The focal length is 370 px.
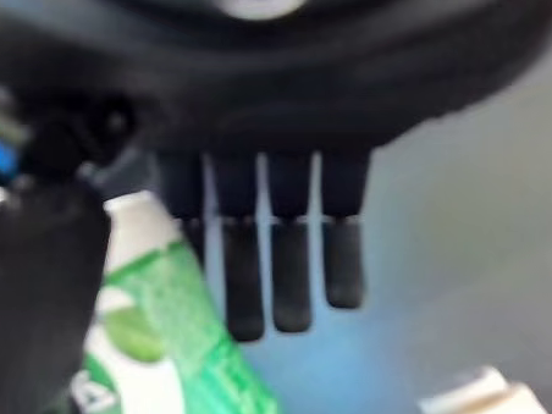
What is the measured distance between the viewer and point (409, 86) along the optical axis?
0.197 ft

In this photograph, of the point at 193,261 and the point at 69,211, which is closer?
the point at 69,211

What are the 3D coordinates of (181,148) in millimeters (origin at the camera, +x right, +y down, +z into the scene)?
(-21, -13, 82)

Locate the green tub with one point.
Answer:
[175, 380]

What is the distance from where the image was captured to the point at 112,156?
0.07 m

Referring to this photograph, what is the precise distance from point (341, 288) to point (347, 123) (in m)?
0.06

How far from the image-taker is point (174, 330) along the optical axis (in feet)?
0.31

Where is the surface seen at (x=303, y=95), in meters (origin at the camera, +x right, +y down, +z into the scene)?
(0.005, -0.018, 0.063)

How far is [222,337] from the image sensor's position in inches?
4.02

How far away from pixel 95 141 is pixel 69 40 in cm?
2.1

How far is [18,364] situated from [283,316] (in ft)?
0.26

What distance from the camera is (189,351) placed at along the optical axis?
95 mm

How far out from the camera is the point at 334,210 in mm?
123

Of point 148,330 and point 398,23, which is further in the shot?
point 148,330

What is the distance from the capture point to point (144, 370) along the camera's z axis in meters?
0.09

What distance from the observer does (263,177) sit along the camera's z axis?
13.2cm

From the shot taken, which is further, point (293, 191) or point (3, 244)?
point (293, 191)
